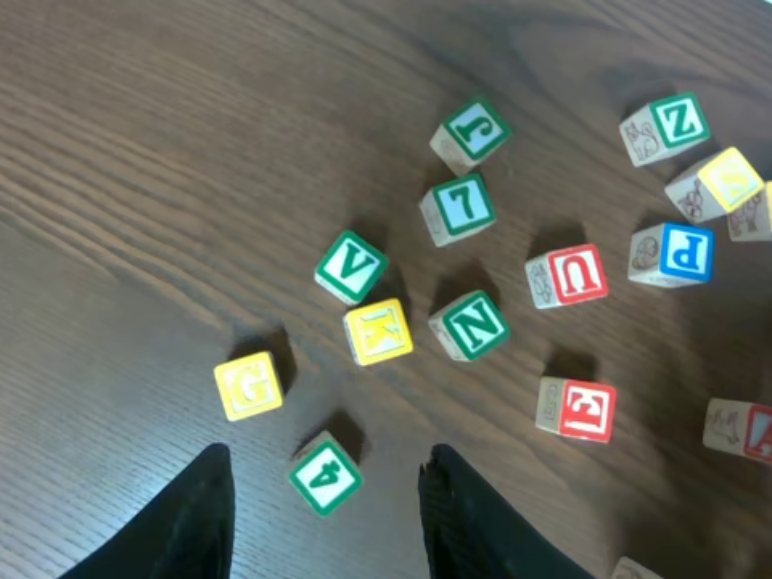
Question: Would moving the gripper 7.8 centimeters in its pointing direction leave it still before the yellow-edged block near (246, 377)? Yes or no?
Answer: Yes.

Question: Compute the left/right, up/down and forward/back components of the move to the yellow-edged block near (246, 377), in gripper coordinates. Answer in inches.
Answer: left 1.6; down 3.6; forward 6.2

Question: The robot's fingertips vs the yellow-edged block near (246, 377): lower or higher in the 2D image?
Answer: Lower.

